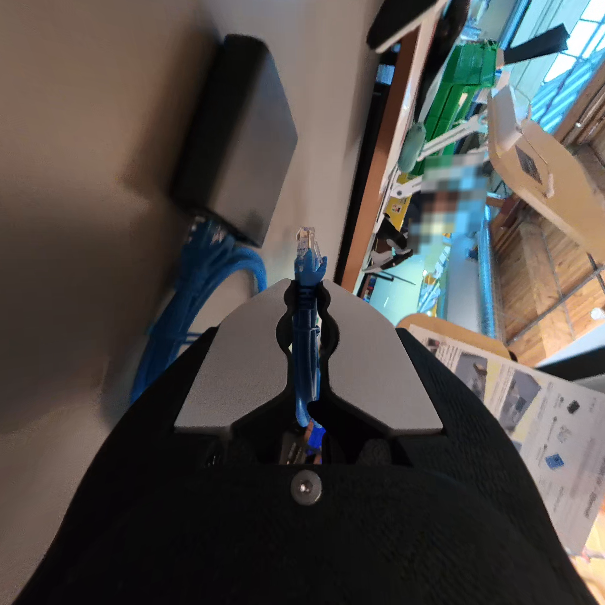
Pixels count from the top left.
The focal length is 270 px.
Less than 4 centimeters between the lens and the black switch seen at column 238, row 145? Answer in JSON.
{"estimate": false}
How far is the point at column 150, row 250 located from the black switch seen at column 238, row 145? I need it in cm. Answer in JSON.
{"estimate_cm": 4.7}
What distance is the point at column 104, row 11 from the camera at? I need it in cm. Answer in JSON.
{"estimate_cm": 6.1}
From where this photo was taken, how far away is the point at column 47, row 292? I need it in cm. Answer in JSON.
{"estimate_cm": 7.1}
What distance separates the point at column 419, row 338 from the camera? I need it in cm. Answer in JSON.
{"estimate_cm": 48.3}
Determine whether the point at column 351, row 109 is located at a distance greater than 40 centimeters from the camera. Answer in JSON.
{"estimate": false}
